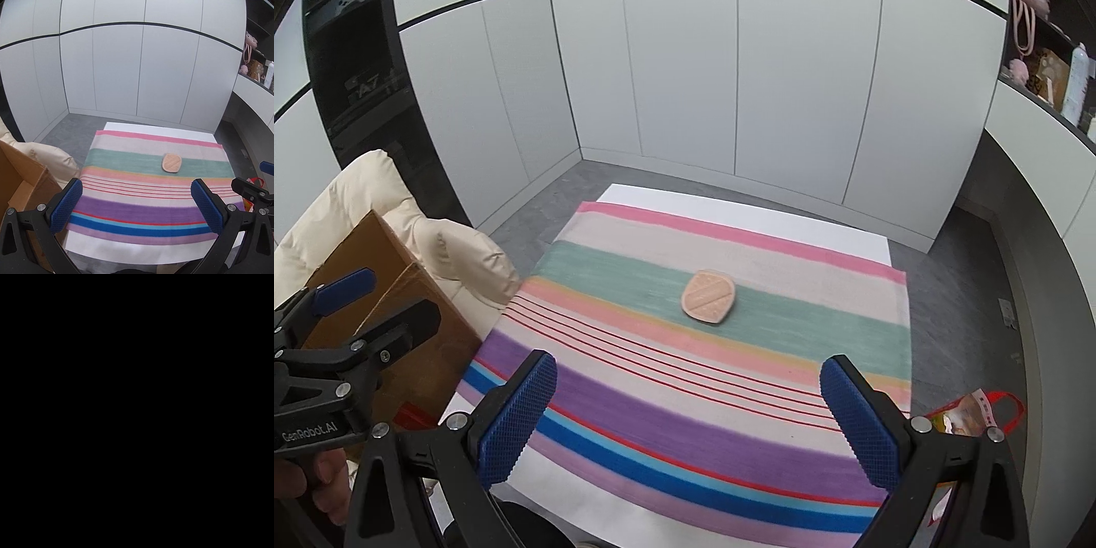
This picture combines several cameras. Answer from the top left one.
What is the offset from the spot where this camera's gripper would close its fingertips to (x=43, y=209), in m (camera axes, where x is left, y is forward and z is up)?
(0.059, -0.071, -0.005)

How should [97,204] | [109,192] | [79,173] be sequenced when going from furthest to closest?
[79,173] → [109,192] → [97,204]

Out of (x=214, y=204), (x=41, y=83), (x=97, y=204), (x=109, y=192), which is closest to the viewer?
(x=214, y=204)

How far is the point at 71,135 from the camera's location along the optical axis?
3.925 ft

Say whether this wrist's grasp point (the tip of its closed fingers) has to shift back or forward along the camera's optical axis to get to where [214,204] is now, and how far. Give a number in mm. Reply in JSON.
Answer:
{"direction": "back", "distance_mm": 62}

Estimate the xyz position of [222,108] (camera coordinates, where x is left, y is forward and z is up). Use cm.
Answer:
(-87.6, 108.8, 29.6)

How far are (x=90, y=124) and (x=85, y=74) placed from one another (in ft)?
1.81

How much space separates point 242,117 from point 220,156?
1542mm

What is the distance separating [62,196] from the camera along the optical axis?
0.07 meters

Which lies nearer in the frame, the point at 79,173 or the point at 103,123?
the point at 79,173

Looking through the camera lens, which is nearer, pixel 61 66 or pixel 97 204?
pixel 97 204

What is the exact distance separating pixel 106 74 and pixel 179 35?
76.6 centimetres

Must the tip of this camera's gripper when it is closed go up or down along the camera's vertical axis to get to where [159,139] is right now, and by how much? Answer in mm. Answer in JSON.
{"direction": "up", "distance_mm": 29}

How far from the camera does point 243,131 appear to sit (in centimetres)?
135.6

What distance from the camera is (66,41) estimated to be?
929 millimetres

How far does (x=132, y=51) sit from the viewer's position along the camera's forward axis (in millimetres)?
953

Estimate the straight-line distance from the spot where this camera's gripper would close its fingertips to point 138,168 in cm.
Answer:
29.3

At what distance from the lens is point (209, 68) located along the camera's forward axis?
2.920ft

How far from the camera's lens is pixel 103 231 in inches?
9.90

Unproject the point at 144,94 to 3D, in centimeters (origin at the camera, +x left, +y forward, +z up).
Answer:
(-6.8, 120.7, 41.2)

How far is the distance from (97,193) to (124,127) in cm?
32.5

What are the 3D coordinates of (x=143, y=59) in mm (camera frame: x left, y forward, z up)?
(-60, 986, 682)

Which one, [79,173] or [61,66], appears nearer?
[79,173]

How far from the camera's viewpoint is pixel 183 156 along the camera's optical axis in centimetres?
47.0

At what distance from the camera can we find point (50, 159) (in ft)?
1.15

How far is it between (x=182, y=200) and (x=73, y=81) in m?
1.48

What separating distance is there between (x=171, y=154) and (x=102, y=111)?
1.18m
